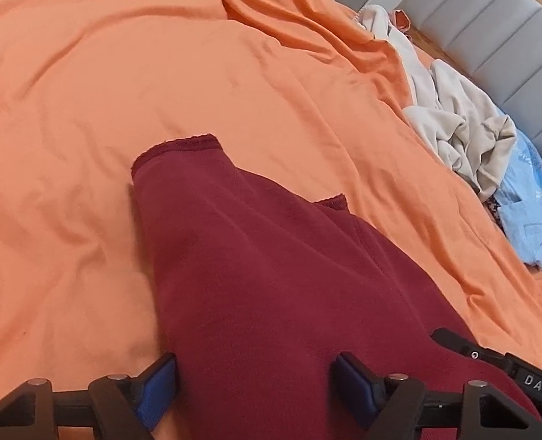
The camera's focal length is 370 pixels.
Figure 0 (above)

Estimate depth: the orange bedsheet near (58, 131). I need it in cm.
Its depth is about 24.1 cm.
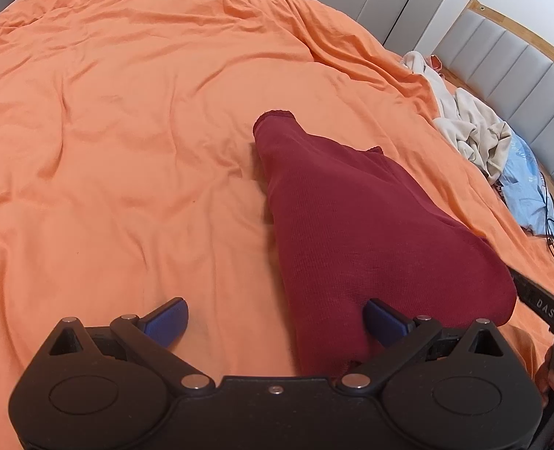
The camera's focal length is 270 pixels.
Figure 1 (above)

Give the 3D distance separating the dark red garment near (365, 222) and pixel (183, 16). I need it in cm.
That's roughly 75.6 cm.
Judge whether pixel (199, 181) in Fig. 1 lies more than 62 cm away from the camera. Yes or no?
no
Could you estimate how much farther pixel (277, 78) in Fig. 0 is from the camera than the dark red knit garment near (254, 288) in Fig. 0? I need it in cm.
Close to 32.1 cm.
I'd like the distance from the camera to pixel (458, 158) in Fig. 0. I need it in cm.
65.4 cm or so.
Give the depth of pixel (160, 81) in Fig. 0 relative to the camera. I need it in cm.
About 34.6 cm.
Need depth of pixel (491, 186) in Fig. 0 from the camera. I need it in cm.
Estimated at 64.7 cm.
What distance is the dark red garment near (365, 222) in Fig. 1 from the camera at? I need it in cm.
Estimated at 18.3 cm.
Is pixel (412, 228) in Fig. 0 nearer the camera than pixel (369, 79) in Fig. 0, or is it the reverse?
Pixel (412, 228) in Fig. 0, it seems.
